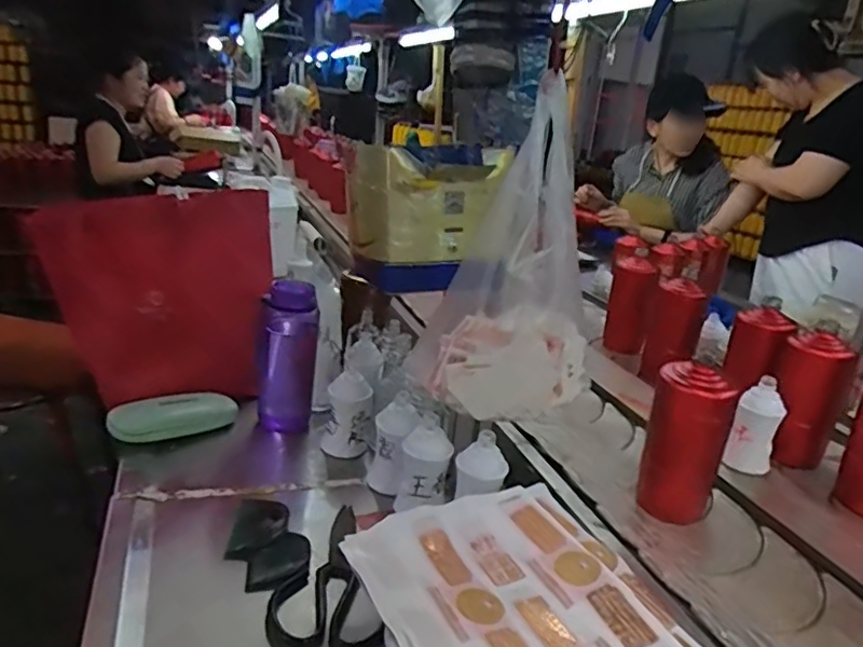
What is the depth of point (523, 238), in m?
0.566
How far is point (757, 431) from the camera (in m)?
0.777
